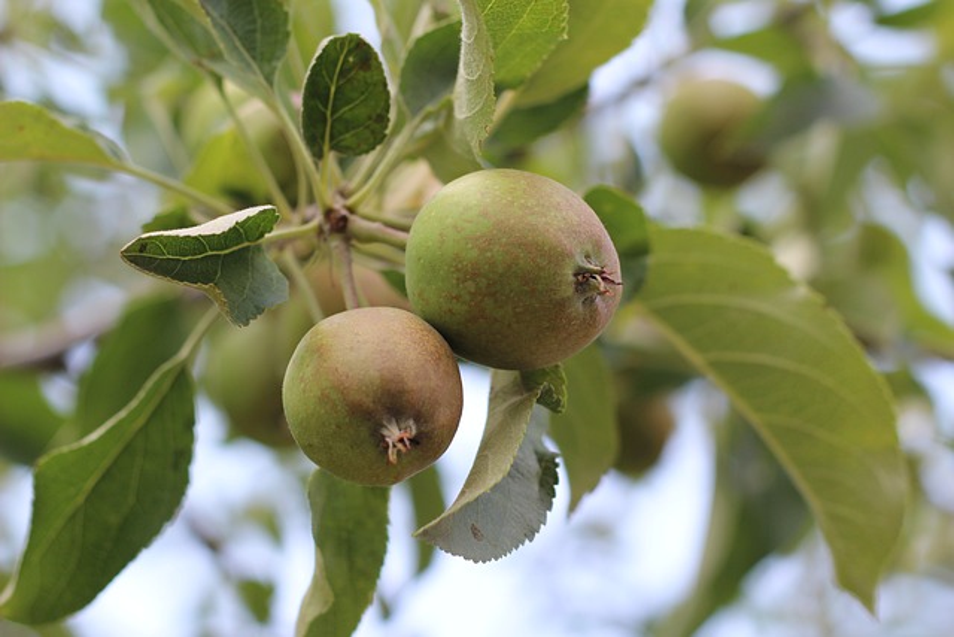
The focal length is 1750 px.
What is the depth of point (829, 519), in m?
0.411
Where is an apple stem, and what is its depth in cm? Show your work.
Position in the image: (345, 270)
Edge pixels: (336, 234), (354, 308)
Span in pixels = sqrt((354 - 336)^2 + (308 - 234)^2) = 76 px
Real span: about 1.4 cm
Distance = focal length * real span / span in pixels = 1750 * 1.4 / 76 = 32.2 cm
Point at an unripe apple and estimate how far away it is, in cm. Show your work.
Position in the image: (512, 269)
Edge pixels: (413, 224), (611, 315)
Span in pixels = sqrt((611 - 413)^2 + (315 - 224)^2) = 218 px
Real span: about 3.6 cm
Distance = focal length * real span / span in pixels = 1750 * 3.6 / 218 = 28.9 cm
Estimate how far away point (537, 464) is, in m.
0.316
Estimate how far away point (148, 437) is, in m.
0.370
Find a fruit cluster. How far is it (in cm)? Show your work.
Position in the image: (464, 308)
Edge pixels: (306, 451), (586, 206)
Span in pixels = sqrt((586 - 306)^2 + (451 - 206)^2) = 372 px
Real span: about 6.2 cm
Distance = focal length * real span / span in pixels = 1750 * 6.2 / 372 = 29.2 cm
